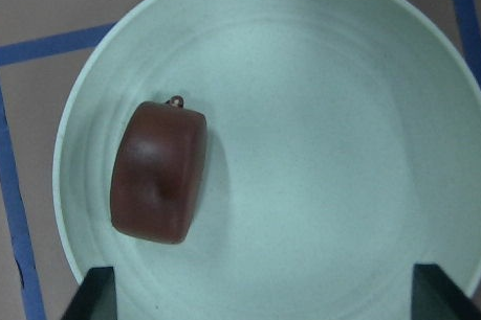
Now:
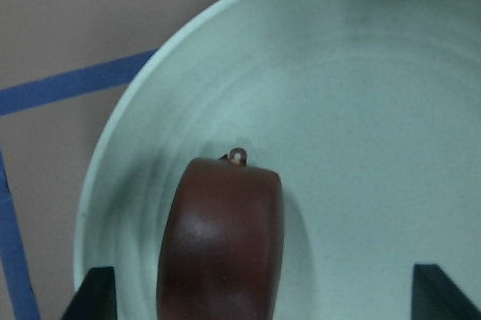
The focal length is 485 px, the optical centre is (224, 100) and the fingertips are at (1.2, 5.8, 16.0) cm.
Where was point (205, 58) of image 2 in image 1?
[156, 28]
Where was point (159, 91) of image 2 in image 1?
[121, 51]
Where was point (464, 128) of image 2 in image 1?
[345, 90]
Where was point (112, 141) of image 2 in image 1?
[84, 85]
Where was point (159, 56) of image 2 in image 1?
[120, 26]
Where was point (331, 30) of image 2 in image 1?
[251, 13]
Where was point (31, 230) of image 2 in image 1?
[22, 153]
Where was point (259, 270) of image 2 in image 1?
[182, 178]
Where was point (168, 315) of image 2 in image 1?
[116, 208]
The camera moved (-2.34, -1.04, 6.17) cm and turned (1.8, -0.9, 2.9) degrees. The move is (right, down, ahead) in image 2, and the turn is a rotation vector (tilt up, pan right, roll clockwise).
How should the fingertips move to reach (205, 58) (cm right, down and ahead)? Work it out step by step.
In image 1: (156, 28)
Lens distortion: small
Without the rotation = (156, 28) rotated by (-1.8, 0.9, -2.9) degrees = (161, 47)
Parallax in x = 161 − 205 = -44 px
Pixels from centre = 161 − 224 = -63 px
Depth = (focal length × move right − pixels from centre × move ahead) / parallax = (485 × (-2.34) − (-63) × 6.17) / (-44) = (-1134.9 − (-388.71)) / (-44) = -746.19 / (-44) = 17.0 cm
Right of the camera = (x − centre x) × depth / focal length = (205 − 224) × 17.0 / 485 = -0.7 cm
Down from the camera = (y − centre y) × depth / focal length = (58 − 100) × 17.0 / 485 = -1.5 cm
Offset = (right, down, depth) − fingertips = (-0.7, -1.5, 17.0) − (1.2, 5.8, 16.0) = (-1.9, -7.3, 1.0) cm
Is that point where the fingertips would close? no
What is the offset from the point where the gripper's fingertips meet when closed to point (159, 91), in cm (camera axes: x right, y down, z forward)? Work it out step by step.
In image 1: (121, 51)
Lens distortion: small
Without the rotation = (121, 51) rotated by (-1.8, 0.9, -2.9) degrees = (127, 72)
Parallax in x = 127 − 159 = -32 px
Pixels from centre = 127 − 224 = -97 px
Depth = (focal length × move right − pixels from centre × move ahead) / parallax = (485 × (-2.34) − (-97) × 6.17) / (-32) = (-1134.9 − (-598.49)) / (-32) = -536.41 / (-32) = 16.8 cm
Right of the camera = (x − centre x) × depth / focal length = (159 − 224) × 16.8 / 485 = -2.3 cm
Down from the camera = (y − centre y) × depth / focal length = (91 − 100) × 16.8 / 485 = -0.3 cm
Offset = (right, down, depth) − fingertips = (-2.3, -0.3, 16.8) − (1.2, 5.8, 16.0) = (-3.5, -6.1, 0.8) cm
Is that point where the fingertips would close? no
